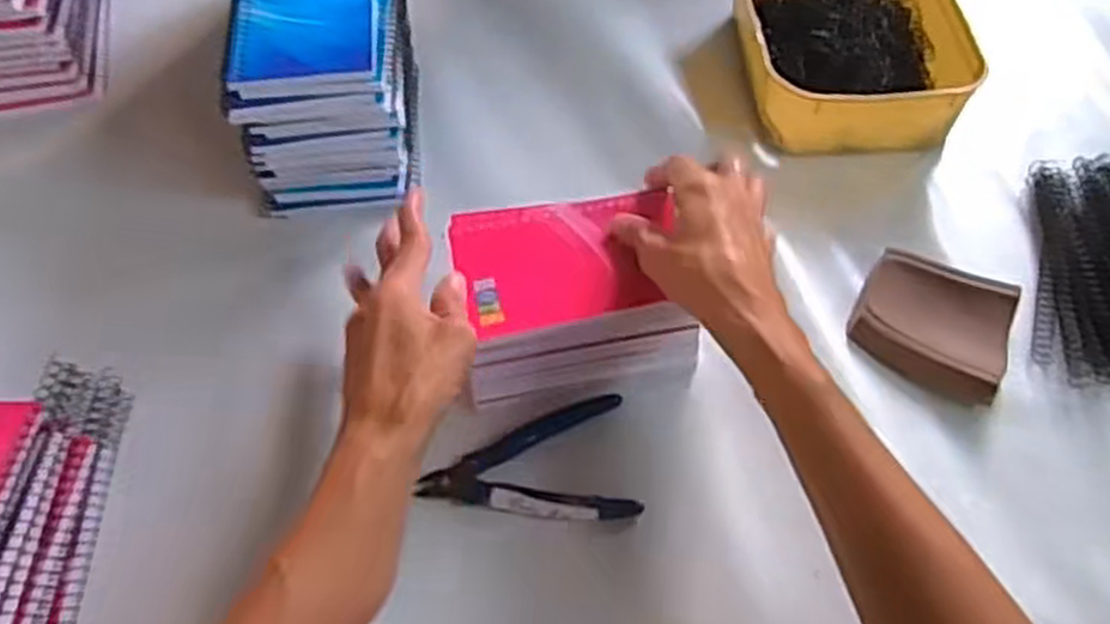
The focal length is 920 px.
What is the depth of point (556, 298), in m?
0.50
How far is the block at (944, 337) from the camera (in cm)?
56.0
